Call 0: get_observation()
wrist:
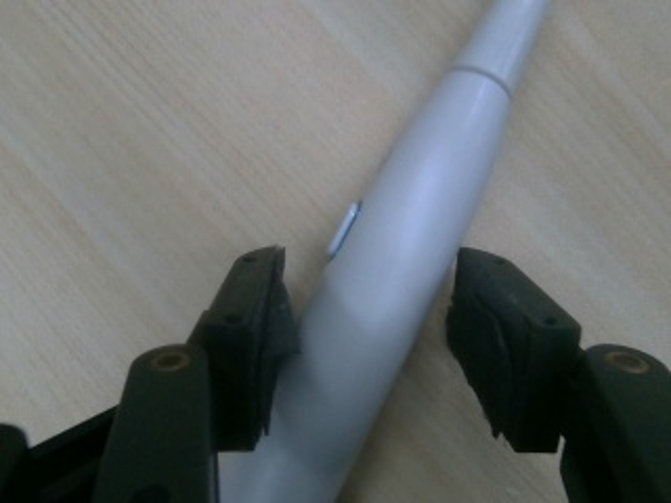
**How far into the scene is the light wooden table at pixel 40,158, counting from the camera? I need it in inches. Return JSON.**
{"value_in": 4.8}

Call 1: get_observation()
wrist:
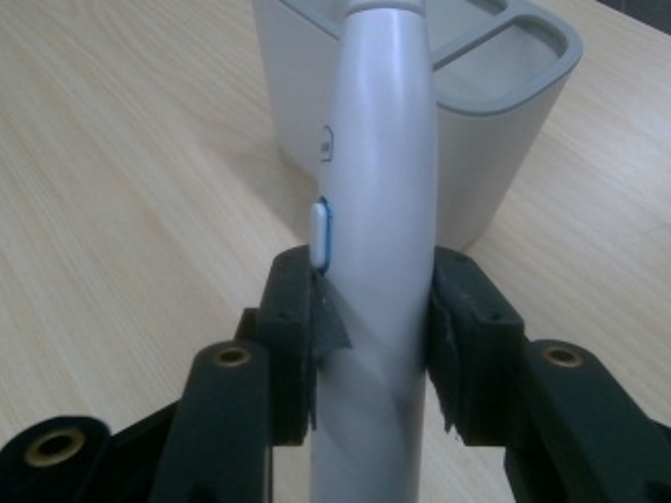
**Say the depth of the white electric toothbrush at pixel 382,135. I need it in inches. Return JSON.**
{"value_in": 3.3}

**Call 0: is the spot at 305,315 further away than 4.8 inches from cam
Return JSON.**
{"value": false}

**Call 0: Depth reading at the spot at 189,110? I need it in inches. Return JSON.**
{"value_in": 4.8}

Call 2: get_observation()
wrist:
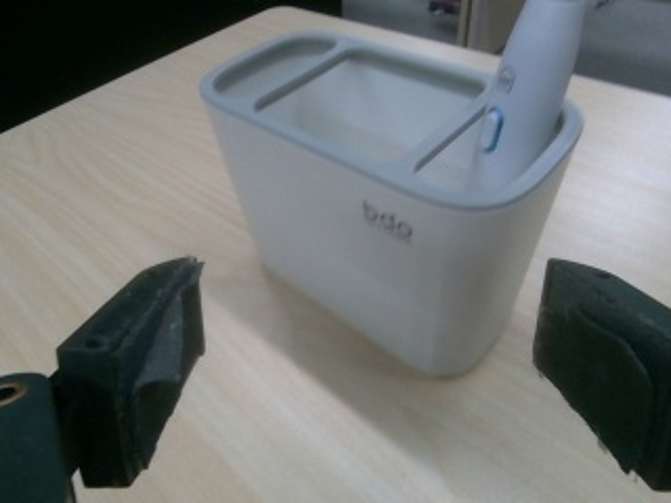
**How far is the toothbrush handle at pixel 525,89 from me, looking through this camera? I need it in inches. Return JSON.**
{"value_in": 5.8}

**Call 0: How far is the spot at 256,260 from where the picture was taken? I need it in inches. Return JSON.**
{"value_in": 3.5}

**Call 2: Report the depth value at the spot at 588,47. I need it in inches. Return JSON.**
{"value_in": 66.7}

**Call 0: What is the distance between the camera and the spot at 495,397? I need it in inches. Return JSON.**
{"value_in": 3.1}

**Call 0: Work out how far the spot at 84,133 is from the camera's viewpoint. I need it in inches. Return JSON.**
{"value_in": 4.8}

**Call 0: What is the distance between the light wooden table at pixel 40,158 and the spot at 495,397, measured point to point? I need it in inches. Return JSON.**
{"value_in": 4.9}

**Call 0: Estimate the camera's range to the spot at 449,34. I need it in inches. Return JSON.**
{"value_in": 4.9}

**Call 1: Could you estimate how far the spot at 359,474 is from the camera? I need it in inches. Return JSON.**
{"value_in": 3.5}

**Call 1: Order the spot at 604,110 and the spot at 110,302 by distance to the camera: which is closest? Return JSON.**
{"value": "spot at 110,302"}

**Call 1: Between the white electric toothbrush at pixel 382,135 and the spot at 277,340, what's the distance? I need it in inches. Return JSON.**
{"value_in": 1.6}

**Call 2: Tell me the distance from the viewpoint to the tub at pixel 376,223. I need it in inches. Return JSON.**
{"value_in": 6.3}

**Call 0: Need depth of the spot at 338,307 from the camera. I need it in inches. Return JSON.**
{"value_in": 3.9}

